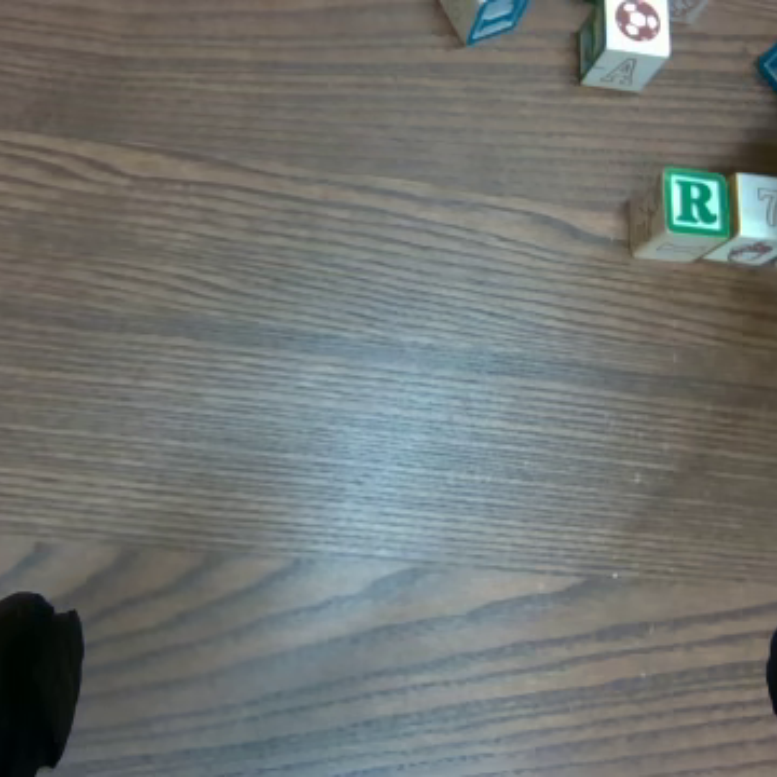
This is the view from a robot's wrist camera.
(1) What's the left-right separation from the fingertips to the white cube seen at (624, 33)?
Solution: About 3.9 in right, I think.
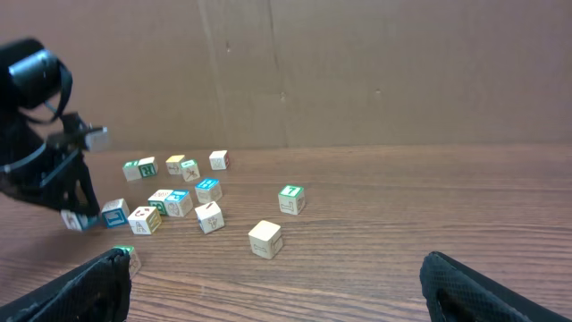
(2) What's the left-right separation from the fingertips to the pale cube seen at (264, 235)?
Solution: About 0.9 in left, I think.
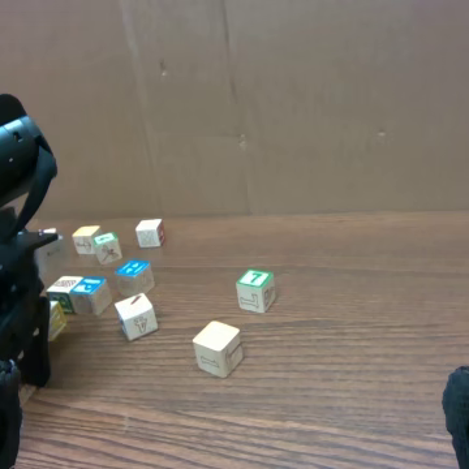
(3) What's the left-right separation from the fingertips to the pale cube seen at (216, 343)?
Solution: About 0.9 in left, I think.
